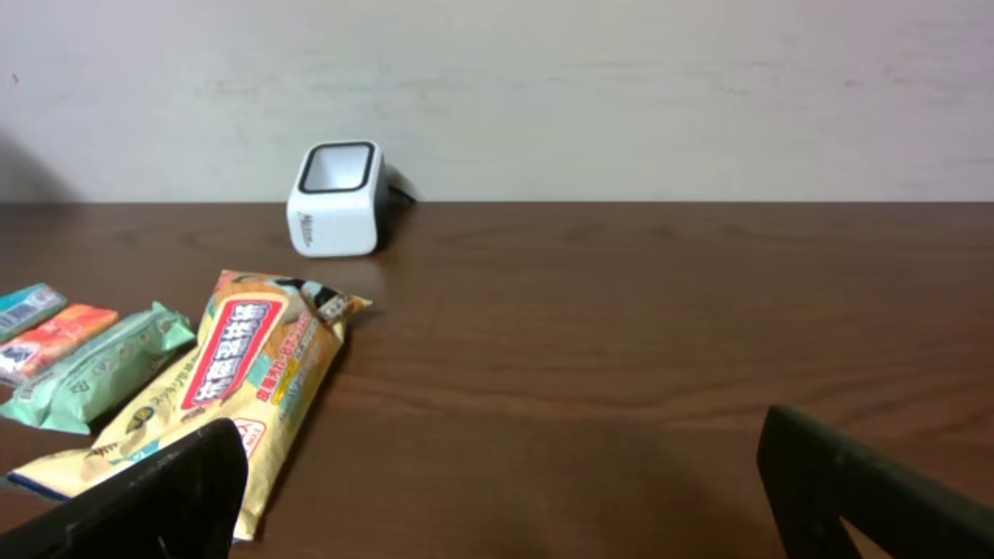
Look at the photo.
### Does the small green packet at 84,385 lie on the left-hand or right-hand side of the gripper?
left

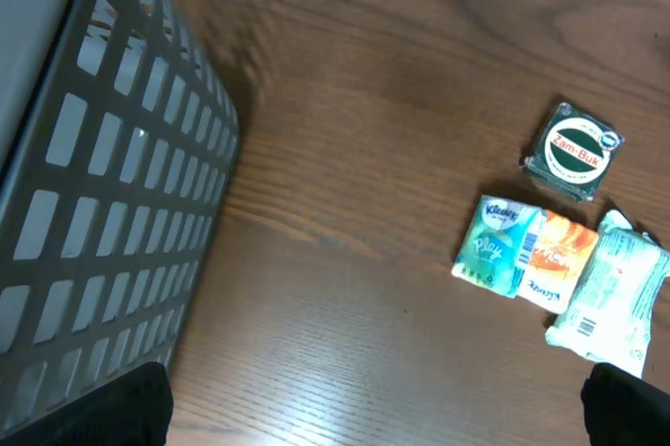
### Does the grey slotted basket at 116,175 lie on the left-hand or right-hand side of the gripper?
left

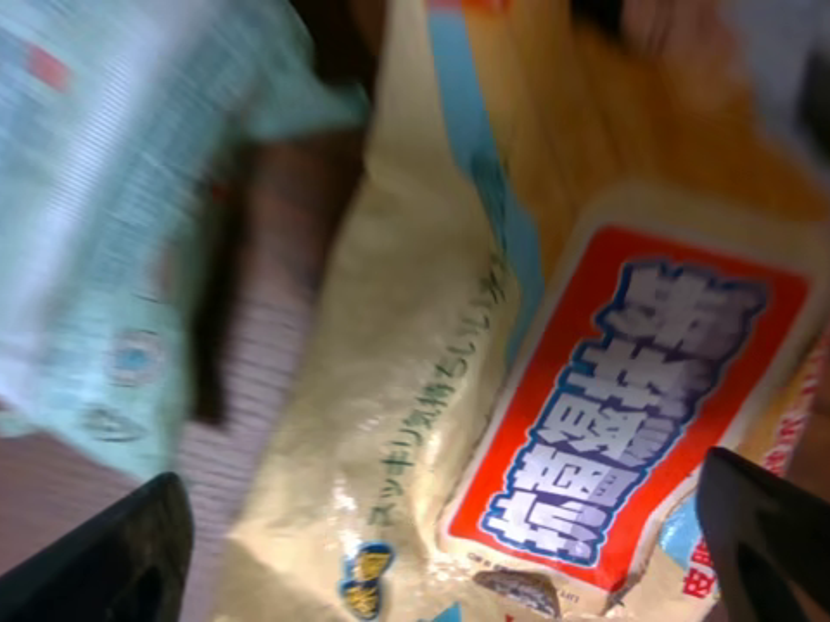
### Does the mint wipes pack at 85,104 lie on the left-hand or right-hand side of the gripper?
left

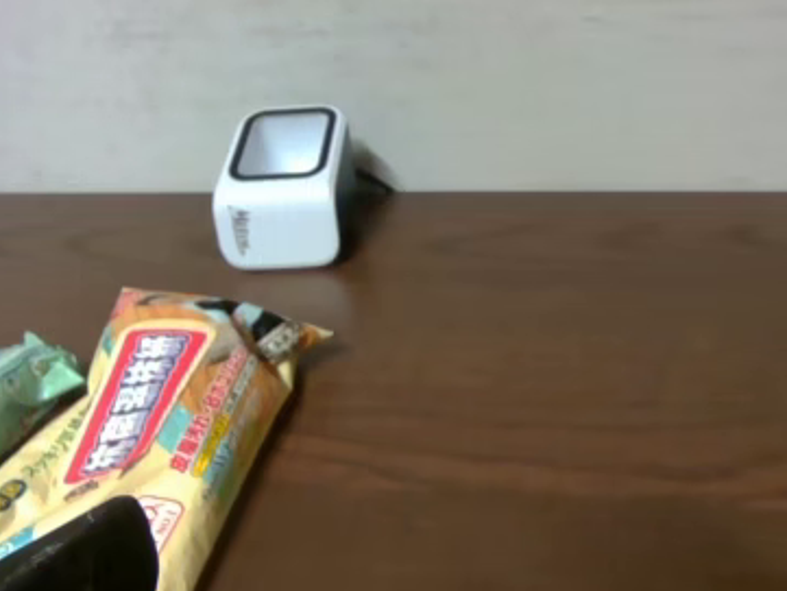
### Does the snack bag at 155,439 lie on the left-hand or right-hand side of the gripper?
left

